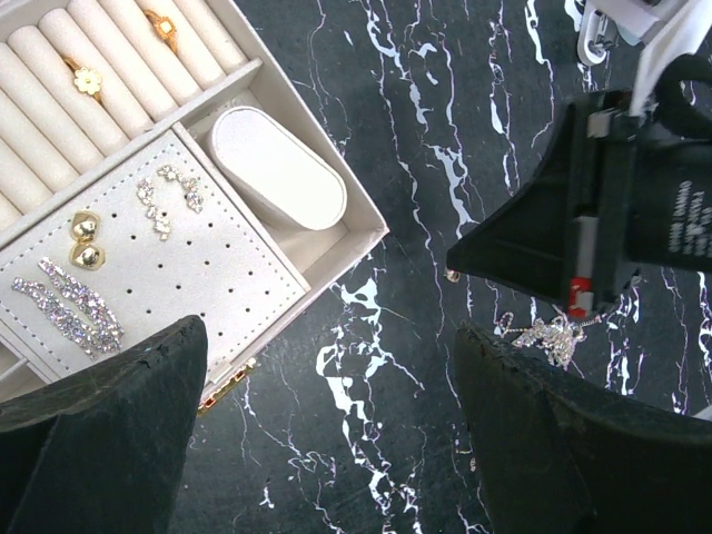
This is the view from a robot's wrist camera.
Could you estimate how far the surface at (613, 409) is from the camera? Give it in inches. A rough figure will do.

3

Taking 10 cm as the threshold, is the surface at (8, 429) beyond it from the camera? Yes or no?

No.

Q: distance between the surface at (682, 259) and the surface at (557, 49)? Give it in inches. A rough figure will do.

11

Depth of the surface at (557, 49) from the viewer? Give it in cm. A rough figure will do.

41

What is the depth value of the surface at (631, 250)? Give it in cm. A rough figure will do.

22

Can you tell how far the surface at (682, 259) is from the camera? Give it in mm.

206

